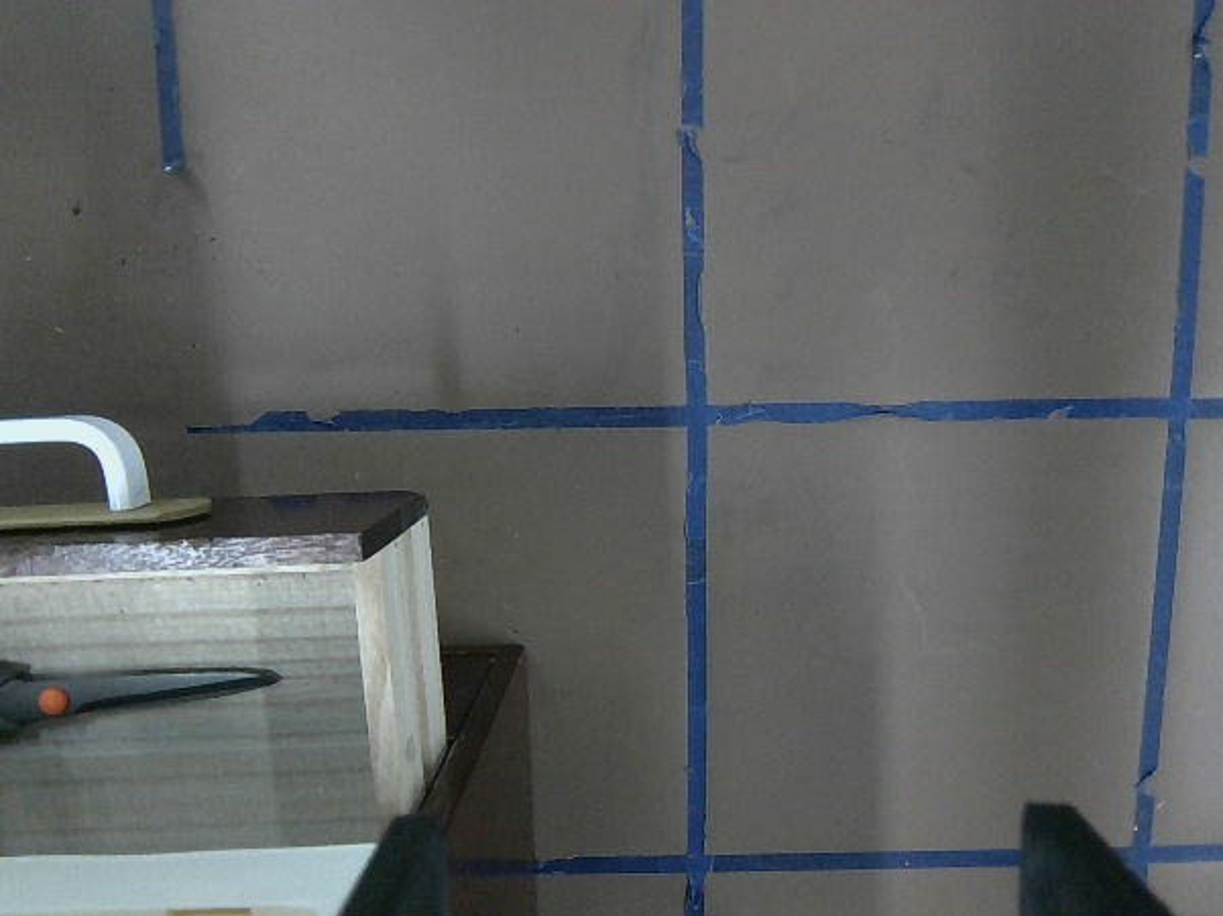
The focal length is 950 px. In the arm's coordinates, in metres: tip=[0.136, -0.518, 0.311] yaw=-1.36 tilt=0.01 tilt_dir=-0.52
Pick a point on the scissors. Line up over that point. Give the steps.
Scissors: pixel (29, 697)
Going straight down, the gripper lands at: (677, 537)
Gap right in the picture ~ -0.226 m
Gap up in the picture ~ -0.024 m
Picture right, in the arm's axes = (cos(yaw), sin(yaw)) = (cos(-1.36), sin(-1.36)) = (0.209, -0.978)
Picture up, in the arm's axes = (-sin(yaw), cos(yaw)) = (0.978, 0.209)
Move = gap right * picture right + gap up * picture up = -0.226 * (0.209, -0.978) + (-0.024) * (0.978, 0.209) = (-0.071, 0.216) m
Goal = tip + move = (0.136, -0.518) + (-0.071, 0.216) = (0.065, -0.302) m
Length of the move = sqrt((-0.071)**2 + 0.216**2) = 0.227 m
Lined up before the move (within 0.02 m)? 0.227 >= 0.02, so no
